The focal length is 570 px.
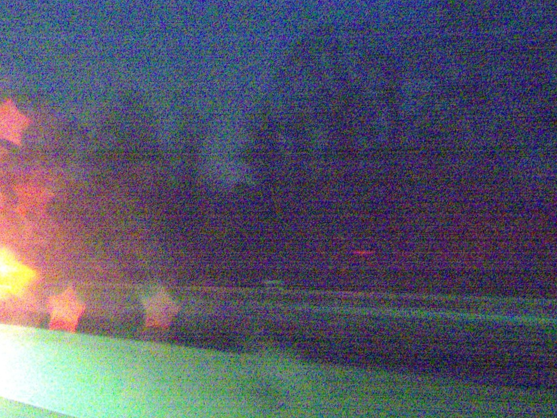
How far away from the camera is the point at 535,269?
36.1 metres

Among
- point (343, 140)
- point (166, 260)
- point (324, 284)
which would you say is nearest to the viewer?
point (324, 284)

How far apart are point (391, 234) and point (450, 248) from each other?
424 centimetres

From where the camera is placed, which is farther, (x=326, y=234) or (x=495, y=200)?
(x=495, y=200)

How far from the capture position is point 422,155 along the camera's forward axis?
42303 mm

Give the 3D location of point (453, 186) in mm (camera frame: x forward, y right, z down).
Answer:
(42261, 11856, -1435)

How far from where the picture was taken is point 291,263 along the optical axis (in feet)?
143

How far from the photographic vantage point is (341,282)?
3960cm

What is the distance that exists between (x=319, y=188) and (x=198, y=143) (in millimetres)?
28841

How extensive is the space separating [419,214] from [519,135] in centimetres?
1491

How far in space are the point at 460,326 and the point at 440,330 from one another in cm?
190

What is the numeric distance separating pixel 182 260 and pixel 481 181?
85.6 ft

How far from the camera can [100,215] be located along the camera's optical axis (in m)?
51.3

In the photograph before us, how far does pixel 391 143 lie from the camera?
67617mm

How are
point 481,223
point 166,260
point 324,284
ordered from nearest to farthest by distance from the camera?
point 324,284 < point 166,260 < point 481,223

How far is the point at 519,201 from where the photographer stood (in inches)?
2049

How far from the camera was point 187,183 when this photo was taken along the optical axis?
220 ft

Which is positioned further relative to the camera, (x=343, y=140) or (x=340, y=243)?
(x=343, y=140)

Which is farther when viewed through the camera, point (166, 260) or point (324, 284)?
point (166, 260)

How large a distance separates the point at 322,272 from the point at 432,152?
35.9ft

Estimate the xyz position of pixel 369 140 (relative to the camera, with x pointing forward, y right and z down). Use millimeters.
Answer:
(68131, 10005, -7413)

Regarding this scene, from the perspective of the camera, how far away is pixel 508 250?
38064mm

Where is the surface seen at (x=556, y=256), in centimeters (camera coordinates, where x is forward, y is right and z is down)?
(3666, 1606, 284)
